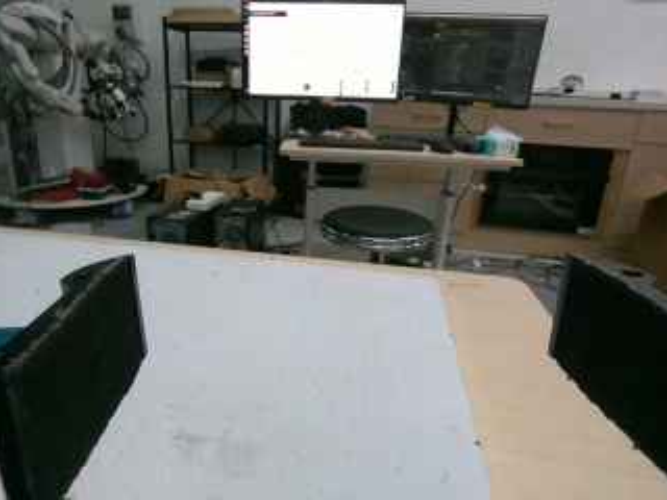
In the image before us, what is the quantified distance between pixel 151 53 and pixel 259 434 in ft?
11.707

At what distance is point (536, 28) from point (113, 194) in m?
2.443

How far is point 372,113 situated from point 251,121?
1.126 metres

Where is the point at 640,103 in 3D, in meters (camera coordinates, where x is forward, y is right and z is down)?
(2.276, 1.463, -0.703)

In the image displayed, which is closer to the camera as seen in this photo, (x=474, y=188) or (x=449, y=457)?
(x=449, y=457)

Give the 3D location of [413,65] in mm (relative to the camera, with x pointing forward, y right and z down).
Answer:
(1785, 308, -717)

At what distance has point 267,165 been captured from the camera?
3073 mm

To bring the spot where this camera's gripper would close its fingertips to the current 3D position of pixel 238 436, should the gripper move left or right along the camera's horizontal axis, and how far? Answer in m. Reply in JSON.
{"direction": "left", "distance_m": 0.055}

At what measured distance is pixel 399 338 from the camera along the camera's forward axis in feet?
1.255

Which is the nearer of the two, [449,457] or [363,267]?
[449,457]

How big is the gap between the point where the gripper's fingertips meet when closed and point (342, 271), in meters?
0.400

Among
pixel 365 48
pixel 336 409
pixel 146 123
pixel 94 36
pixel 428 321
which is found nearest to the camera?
pixel 336 409

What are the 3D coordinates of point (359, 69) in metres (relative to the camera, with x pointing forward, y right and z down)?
(1.727, 0.095, -0.684)

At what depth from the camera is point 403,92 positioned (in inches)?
71.40

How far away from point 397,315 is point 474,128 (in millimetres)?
2251

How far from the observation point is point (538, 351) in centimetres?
42.2

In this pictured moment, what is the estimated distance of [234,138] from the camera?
3068 mm

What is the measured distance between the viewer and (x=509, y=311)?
1.624 ft

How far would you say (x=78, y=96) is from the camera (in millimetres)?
2633

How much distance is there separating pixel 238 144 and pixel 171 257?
271.8 centimetres

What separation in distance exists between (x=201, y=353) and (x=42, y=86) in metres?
2.723

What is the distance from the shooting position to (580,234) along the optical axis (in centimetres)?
251.5

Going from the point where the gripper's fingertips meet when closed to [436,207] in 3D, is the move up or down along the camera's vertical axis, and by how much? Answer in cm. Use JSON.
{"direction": "up", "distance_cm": 18.8}

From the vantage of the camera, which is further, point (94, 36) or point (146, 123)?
point (146, 123)

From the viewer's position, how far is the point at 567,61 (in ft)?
9.094

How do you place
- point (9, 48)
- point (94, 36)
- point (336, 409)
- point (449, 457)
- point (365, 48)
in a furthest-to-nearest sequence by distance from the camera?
point (94, 36) → point (9, 48) → point (365, 48) → point (336, 409) → point (449, 457)

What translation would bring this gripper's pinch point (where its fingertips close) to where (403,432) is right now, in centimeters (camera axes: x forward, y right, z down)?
(16.3, 4.2, 10.1)
